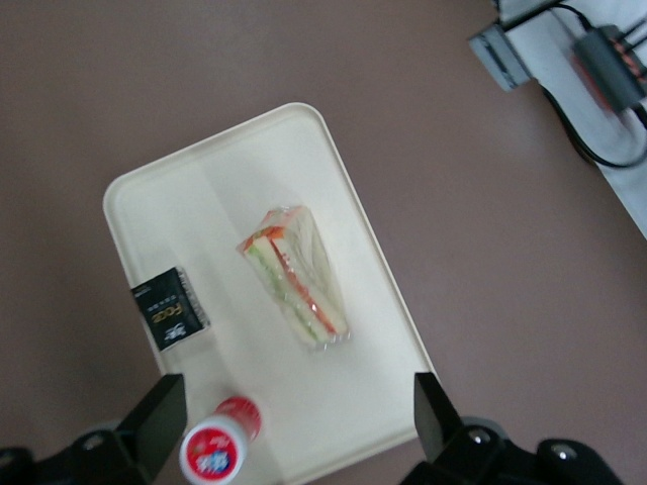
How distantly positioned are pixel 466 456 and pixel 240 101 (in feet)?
1.427

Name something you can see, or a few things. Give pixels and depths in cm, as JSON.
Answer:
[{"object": "red-capped bottle", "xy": [217, 450], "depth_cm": 33.0}, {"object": "sandwich", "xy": [295, 287], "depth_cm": 35.2}, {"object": "tray", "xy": [253, 171], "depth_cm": 43.7}]

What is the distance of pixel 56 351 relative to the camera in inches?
16.86

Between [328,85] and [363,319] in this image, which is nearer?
[363,319]

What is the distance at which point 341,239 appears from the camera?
42.4cm

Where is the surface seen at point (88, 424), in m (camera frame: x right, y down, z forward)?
(-0.261, 0.198, 0.419)

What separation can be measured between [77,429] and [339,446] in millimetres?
285

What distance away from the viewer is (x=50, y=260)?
1.436 ft

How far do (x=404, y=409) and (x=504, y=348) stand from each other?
0.124m

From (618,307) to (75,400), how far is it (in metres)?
0.593

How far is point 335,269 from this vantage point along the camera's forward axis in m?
0.422

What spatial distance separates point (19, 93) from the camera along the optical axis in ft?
1.503

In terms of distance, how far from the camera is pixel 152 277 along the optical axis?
43.0 cm

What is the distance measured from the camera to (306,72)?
0.444m

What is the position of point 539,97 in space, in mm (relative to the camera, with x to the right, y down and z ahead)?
(236, -163, 431)

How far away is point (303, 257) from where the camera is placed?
0.374 metres

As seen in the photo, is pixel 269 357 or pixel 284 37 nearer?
pixel 269 357
